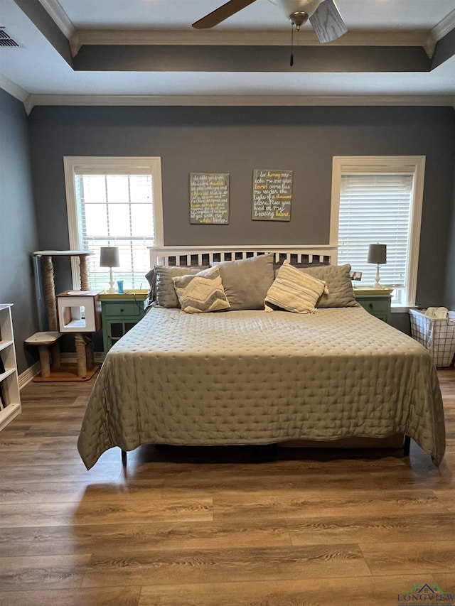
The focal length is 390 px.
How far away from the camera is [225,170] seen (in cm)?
396

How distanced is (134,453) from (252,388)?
36.3 inches

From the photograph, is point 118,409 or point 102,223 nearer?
point 118,409

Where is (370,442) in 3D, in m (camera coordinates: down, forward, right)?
(0.87, 2.42, 0.88)

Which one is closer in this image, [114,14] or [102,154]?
[114,14]

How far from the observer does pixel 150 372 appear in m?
2.15

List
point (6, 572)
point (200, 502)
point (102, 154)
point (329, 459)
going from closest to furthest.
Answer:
point (6, 572)
point (200, 502)
point (329, 459)
point (102, 154)

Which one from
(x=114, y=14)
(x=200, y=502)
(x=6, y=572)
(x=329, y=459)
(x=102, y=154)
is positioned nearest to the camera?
(x=6, y=572)

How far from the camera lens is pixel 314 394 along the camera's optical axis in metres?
2.18

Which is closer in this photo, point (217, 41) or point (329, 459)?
point (329, 459)

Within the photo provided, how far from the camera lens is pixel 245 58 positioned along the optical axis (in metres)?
3.16

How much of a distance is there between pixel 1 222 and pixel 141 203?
1300 millimetres

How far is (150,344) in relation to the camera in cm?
229

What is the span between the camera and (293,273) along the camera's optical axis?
341 cm

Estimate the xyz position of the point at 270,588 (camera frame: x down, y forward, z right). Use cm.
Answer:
(111, 152, 17)

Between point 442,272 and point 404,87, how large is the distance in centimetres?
191

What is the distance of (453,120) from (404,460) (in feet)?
11.3

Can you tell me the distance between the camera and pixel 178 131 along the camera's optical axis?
12.8 ft

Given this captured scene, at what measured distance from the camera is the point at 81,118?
12.6 feet

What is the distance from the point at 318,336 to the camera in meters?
2.46

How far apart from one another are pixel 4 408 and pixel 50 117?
2763 millimetres

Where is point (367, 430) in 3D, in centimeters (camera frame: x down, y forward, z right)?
(72, 222, 79)

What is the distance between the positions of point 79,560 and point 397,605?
1280mm
